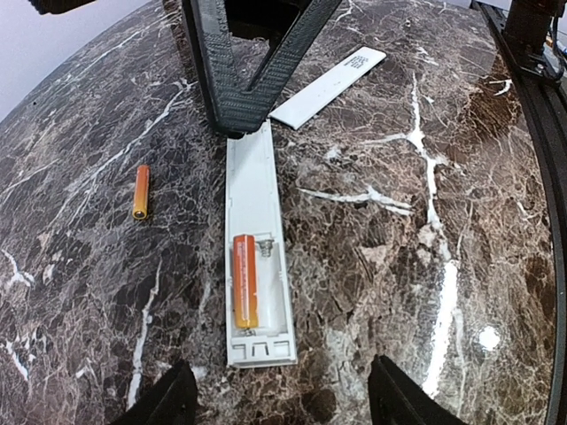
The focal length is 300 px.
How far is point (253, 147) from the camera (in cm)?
18.4
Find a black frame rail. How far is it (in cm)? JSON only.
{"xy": [532, 106], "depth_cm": 21.9}
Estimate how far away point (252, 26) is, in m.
0.131
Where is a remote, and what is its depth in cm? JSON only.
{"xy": [252, 195], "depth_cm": 16.4}
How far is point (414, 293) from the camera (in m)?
0.146
